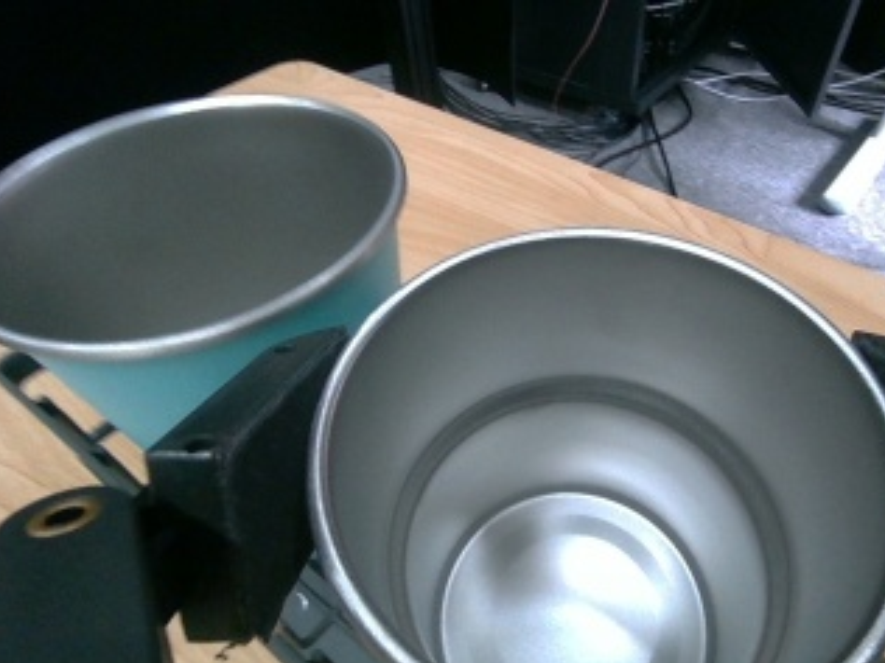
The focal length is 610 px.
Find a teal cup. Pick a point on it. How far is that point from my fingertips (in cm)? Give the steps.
Where the fingertips would meet: at (579, 370), depth ≈ 11.2 cm
Teal cup: at (180, 241), depth ≈ 16.0 cm
Forward = object depth - fingertip depth = 16.0 - 11.2 = 4.8 cm
Right of the fingertips ≈ -10.1 cm
Down from the fingertips ≈ -3.1 cm
Distance = sqrt(forward^2 + right^2 + down^2) = sqrt(4.8^2 + (-10.1)^2 + (-3.1)^2) = 11.6 cm
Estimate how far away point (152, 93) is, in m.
1.087
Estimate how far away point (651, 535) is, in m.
0.115
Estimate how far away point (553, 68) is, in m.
1.553
